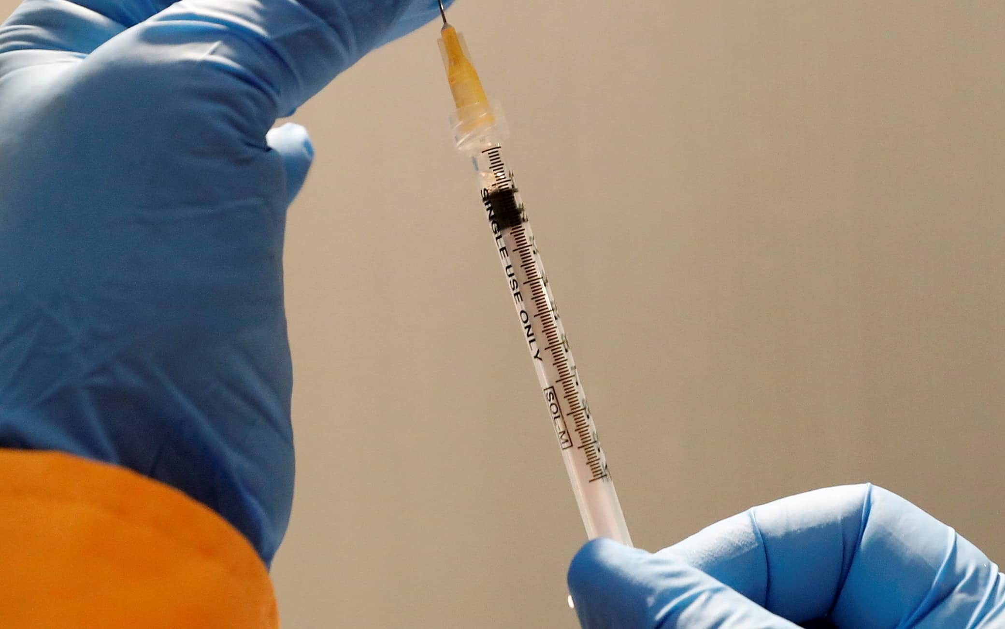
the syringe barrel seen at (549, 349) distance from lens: 18.3 cm
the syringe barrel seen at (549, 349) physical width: 0.6 cm
